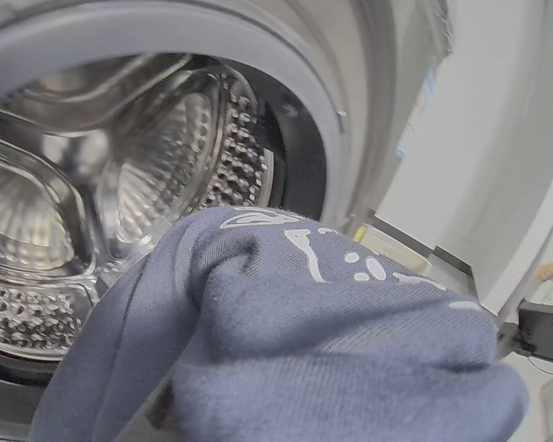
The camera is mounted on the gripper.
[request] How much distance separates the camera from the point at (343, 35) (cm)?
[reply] 12.9 centimetres
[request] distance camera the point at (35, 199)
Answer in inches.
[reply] 10.7 inches
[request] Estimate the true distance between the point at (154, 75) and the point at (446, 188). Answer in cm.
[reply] 244.4 centimetres
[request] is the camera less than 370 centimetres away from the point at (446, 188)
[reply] yes
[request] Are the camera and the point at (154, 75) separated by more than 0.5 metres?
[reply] no
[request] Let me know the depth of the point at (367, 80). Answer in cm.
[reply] 17.1 centimetres
